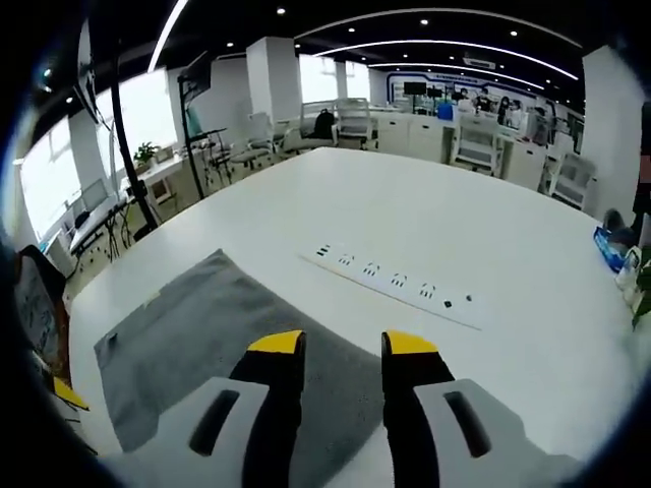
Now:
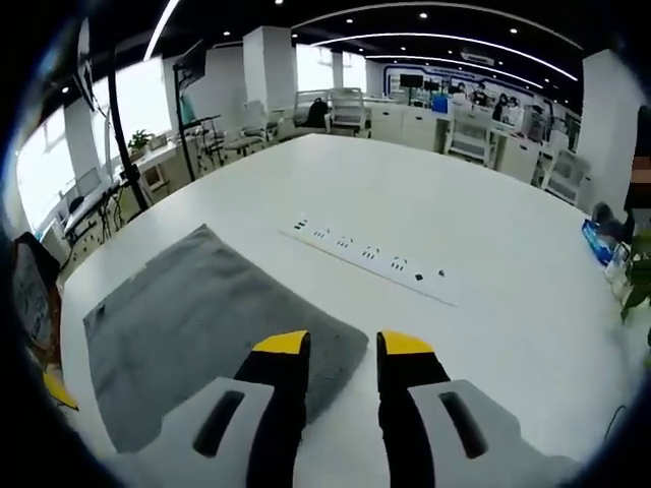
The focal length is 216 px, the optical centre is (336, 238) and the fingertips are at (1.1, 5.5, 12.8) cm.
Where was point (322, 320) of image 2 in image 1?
[343, 347]
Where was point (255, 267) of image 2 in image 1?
[278, 298]
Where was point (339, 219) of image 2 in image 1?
[354, 239]
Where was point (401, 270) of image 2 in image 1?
[430, 298]
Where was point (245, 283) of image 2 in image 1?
[269, 315]
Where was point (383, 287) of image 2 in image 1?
[414, 316]
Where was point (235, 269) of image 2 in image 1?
[257, 300]
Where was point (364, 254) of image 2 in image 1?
[393, 282]
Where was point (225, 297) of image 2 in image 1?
[248, 330]
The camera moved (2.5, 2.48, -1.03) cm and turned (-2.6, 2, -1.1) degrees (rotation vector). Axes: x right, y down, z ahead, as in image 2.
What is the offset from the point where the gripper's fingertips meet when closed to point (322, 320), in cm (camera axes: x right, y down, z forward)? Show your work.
In image 1: (343, 347)
Lens distortion: too large to triangulate
Depth ≈ 21.6 cm
Right of the camera ≈ -1.5 cm
Down from the camera ≈ 8.7 cm
Offset = (right, down, depth) − fingertips = (-1.5, 8.7, 21.6) − (1.1, 5.5, 12.8) = (-2.6, 3.2, 8.8) cm
Between the fingers? no
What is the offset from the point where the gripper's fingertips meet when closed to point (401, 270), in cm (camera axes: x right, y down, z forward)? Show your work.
In image 1: (430, 298)
Lens distortion: too large to triangulate
Depth ≈ 26.6 cm
Right of the camera ≈ 8.2 cm
Down from the camera ≈ 4.2 cm
Offset = (right, down, depth) − fingertips = (8.2, 4.2, 26.6) − (1.1, 5.5, 12.8) = (7.1, -1.3, 13.8) cm
Between the fingers? no
